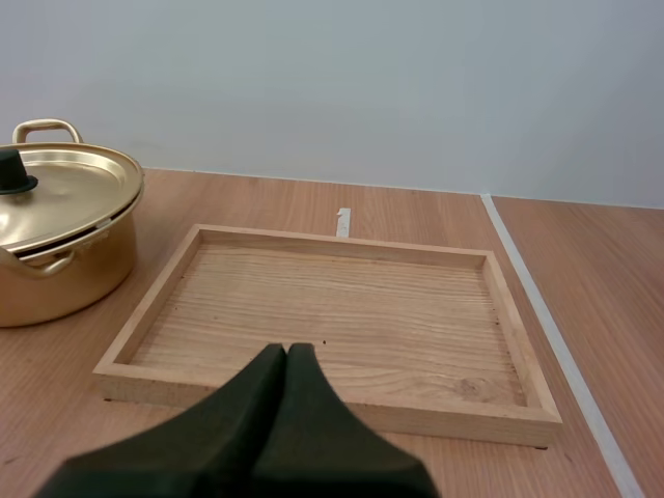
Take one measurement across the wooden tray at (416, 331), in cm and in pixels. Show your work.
Real size ~ 26.0 cm
Edge pixels: (134, 311), (532, 351)
Size in the image = sqrt((532 - 134)**2 + (351 - 311)**2) = 400 px
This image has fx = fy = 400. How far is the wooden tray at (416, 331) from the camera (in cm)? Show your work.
Distance from the camera = focal length * real size / size in the image = 400 * 26.0 / 400 = 26.0 cm
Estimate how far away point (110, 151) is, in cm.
34.4
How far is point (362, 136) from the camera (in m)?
0.45
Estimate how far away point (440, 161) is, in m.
0.46
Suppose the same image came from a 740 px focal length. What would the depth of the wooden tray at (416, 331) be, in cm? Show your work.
Distance from the camera = focal length * real size / size in the image = 740 * 26.0 / 400 = 48.1 cm
